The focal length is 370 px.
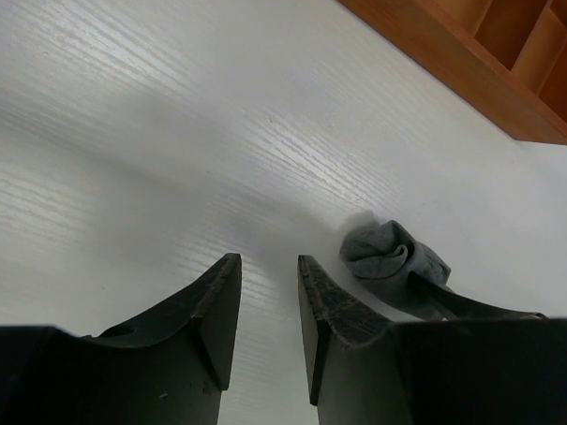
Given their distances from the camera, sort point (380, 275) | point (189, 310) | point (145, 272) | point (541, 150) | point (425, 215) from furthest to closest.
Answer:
point (541, 150), point (425, 215), point (380, 275), point (145, 272), point (189, 310)

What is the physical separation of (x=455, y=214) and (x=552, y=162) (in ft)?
0.362

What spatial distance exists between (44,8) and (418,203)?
0.836ft

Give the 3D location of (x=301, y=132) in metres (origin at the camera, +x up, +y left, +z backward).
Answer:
(0.050, -0.011, -0.231)

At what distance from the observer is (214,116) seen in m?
0.210

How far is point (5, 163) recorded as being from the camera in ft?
0.591

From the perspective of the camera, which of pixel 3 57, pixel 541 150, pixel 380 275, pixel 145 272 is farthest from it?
pixel 541 150

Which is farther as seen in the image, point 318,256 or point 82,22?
point 318,256

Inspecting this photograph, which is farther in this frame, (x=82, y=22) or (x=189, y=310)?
(x=82, y=22)

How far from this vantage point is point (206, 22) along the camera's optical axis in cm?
19.6

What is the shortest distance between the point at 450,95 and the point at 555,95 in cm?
9.0

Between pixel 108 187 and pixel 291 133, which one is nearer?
pixel 108 187

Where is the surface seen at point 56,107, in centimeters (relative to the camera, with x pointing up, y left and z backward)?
(5.2, 11.3, -18.2)

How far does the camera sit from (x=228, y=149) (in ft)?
0.713

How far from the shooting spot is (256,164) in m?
0.226

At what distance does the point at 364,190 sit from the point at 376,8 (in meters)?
0.112

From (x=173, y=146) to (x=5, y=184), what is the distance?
0.279ft

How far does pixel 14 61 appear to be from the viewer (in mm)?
171

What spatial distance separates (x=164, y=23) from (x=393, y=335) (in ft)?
0.663

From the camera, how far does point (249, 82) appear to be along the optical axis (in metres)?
0.212

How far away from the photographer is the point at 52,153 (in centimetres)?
18.6

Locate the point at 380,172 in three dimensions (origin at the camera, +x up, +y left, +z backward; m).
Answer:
(0.028, -0.069, -0.259)

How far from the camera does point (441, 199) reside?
28.6cm
